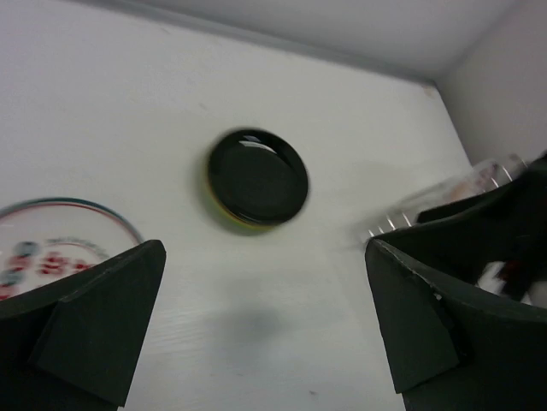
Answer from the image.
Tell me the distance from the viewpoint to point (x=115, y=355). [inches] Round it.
4
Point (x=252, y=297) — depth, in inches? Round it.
16
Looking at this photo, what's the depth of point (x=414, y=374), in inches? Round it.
4
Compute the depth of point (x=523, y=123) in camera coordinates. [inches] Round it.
29
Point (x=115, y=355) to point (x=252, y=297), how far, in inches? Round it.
12
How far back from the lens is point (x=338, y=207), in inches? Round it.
20
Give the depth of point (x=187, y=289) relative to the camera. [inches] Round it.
15
